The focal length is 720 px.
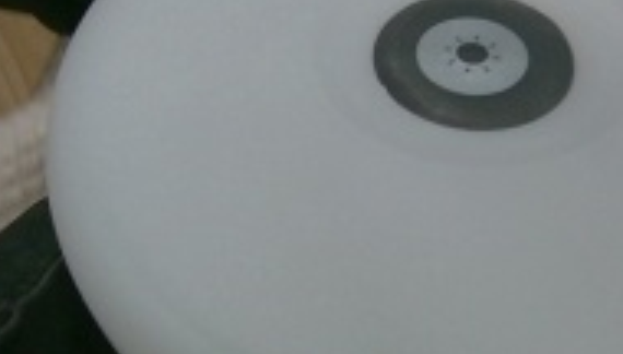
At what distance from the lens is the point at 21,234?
3.01 inches

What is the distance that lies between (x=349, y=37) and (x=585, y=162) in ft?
0.079

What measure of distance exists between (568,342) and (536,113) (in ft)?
0.066

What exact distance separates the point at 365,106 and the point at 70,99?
27mm

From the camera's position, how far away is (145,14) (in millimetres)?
70

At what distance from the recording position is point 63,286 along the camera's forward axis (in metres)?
0.071

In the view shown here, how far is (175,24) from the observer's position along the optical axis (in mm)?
68

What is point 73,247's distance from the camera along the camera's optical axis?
0.059 metres

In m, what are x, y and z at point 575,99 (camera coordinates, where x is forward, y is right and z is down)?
(0.059, 0.022, -0.007)

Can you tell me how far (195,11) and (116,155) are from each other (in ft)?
0.057

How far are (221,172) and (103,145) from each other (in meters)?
0.011

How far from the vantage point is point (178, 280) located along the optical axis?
0.174 feet

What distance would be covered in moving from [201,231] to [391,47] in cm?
2.4

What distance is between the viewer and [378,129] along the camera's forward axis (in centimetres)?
5.9

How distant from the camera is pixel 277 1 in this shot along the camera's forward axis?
0.227ft

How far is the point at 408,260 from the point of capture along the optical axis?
2.02 inches

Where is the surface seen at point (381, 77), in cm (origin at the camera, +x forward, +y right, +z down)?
(6.2, 0.6, -0.9)

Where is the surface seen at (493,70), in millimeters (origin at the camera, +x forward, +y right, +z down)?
(61, 16, -9)
